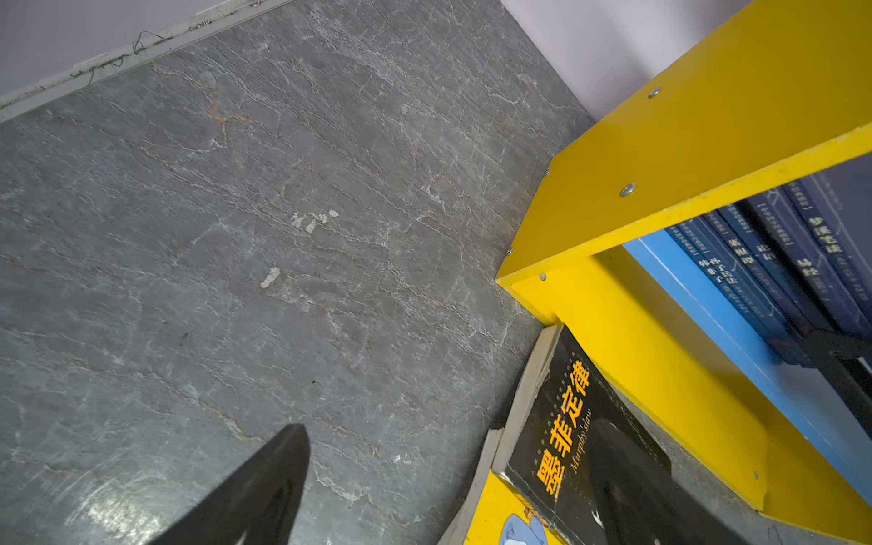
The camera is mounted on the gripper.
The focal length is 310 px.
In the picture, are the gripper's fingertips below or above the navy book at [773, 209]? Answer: below
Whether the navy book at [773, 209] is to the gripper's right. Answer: yes
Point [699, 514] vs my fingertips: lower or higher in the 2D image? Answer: lower
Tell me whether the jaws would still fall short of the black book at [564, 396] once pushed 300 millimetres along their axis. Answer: no
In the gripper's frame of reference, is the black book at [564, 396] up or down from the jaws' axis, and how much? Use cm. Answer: down: 14.2
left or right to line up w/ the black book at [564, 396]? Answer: right
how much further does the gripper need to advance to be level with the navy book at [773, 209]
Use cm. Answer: 10.9
